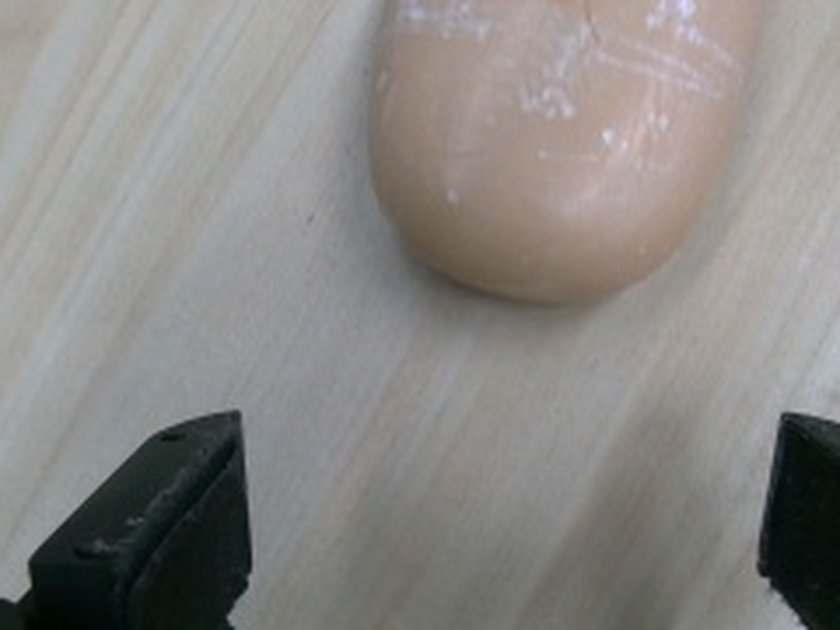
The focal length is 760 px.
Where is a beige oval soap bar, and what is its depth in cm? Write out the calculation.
Location: (558, 96)
Edge pixels: (372, 147), (729, 147)
Size in pixels = 729 − 372 = 357 px
Actual size ≈ 5.4 cm
Depth = focal length × actual size ÷ size in pixels = 760 × 5.4 ÷ 357 = 11.5 cm
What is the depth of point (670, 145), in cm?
11.0
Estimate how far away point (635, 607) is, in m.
0.13
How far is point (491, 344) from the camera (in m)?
0.13
